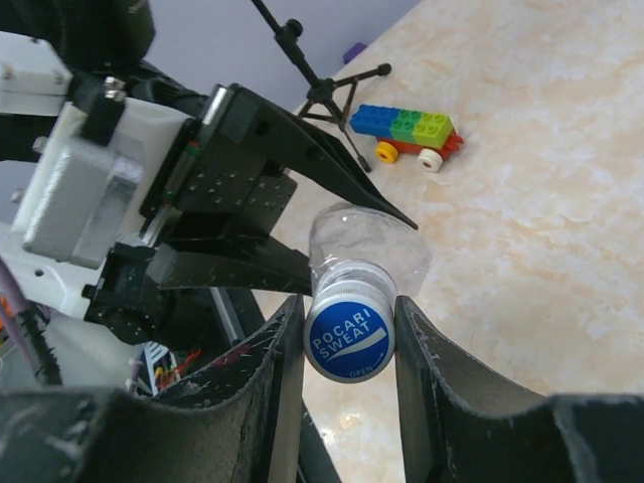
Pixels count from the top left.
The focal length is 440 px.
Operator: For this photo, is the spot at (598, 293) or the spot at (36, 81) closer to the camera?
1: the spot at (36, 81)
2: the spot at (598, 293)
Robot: 1: the spot at (36, 81)
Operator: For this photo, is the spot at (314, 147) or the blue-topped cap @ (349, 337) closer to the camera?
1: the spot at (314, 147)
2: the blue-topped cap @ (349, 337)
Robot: 2: the blue-topped cap @ (349, 337)
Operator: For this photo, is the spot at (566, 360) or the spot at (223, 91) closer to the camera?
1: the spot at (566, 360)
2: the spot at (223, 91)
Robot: 2: the spot at (223, 91)
